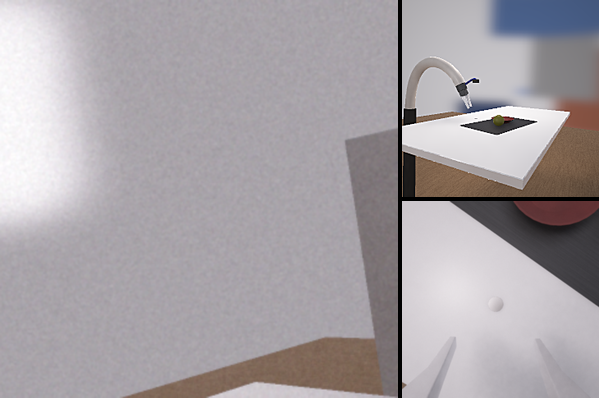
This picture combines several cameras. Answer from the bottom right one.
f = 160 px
Input: The coin at (x=495, y=304) closer than 20 centimetres to the fingertips? Answer yes or no.
Output: Yes.
